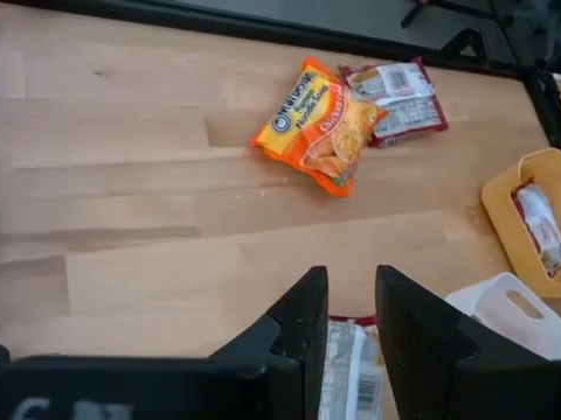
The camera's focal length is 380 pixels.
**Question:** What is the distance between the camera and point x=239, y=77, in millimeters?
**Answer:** Roughly 441 mm

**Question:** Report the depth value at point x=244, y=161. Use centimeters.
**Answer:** Roughly 40.8 cm

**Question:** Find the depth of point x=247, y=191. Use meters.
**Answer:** Roughly 0.398 m

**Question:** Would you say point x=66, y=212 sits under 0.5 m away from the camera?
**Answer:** Yes

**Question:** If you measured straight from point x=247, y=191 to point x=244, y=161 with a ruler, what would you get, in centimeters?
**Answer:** Roughly 3.4 cm

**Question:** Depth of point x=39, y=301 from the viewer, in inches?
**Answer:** Roughly 11.9 in

